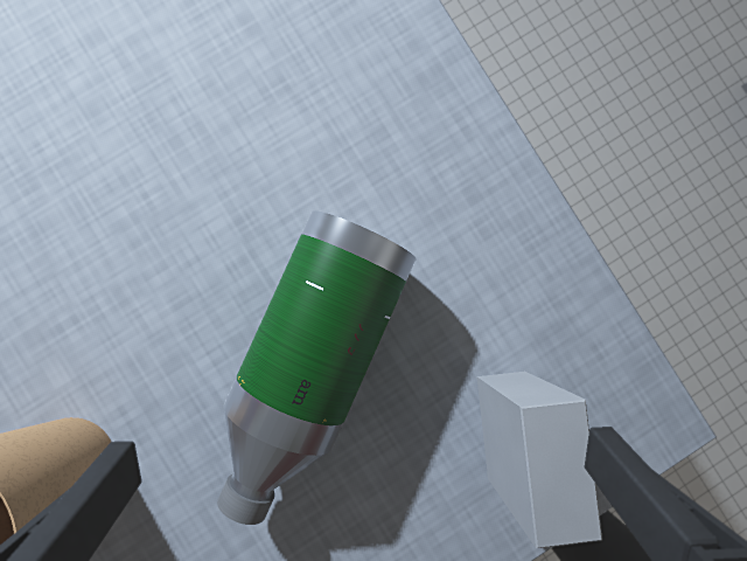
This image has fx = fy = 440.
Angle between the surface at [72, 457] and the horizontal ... 83°
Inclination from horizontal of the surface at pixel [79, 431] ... 83°
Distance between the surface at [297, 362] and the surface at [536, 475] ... 5.2 inches
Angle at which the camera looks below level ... 87°
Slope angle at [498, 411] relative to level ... 90°
